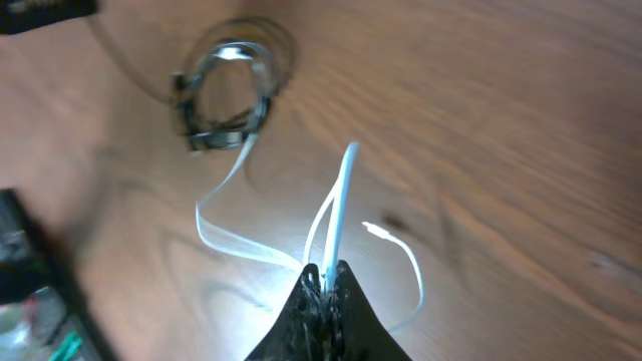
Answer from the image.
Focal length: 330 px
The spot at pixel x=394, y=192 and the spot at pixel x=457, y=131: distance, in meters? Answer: Approx. 0.081 meters.
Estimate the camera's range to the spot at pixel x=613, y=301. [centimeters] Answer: Approx. 24.1 centimeters.
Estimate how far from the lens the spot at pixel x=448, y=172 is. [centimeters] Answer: Approx. 30.1 centimeters.
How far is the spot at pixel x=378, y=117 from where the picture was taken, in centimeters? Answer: Approx. 33.7 centimeters.
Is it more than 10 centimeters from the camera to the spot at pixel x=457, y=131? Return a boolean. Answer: True
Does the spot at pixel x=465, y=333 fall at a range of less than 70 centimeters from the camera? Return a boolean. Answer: True
